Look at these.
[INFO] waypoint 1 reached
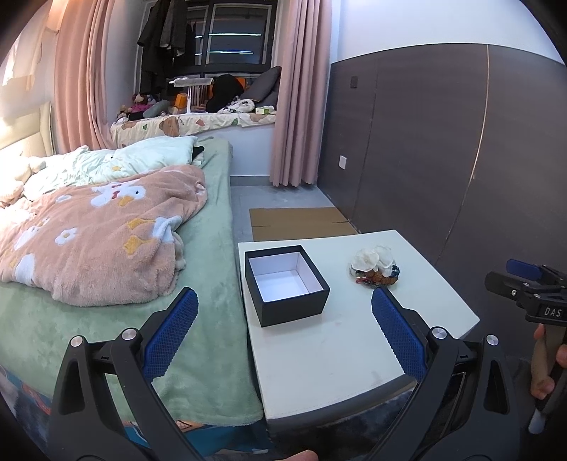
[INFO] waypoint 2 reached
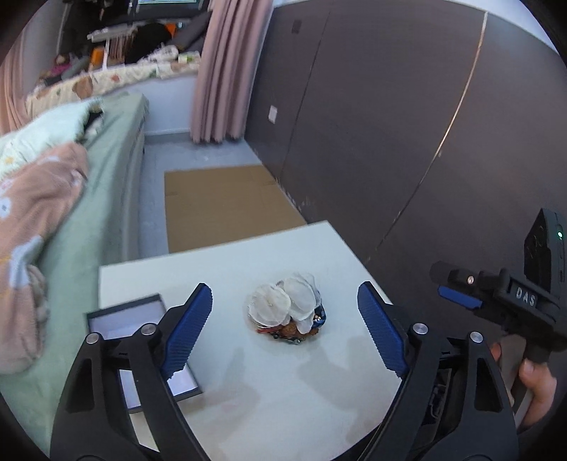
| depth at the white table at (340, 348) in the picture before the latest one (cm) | 28.2 |
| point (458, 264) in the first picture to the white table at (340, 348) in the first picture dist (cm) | 71.6 |
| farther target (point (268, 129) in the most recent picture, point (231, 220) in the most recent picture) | point (268, 129) in the most recent picture |
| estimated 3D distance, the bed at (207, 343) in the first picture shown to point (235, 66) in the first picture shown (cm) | 283.3 |
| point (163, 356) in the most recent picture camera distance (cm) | 6.0 |
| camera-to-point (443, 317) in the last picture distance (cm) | 53.2 |
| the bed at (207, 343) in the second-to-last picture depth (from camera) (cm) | 27.3 |
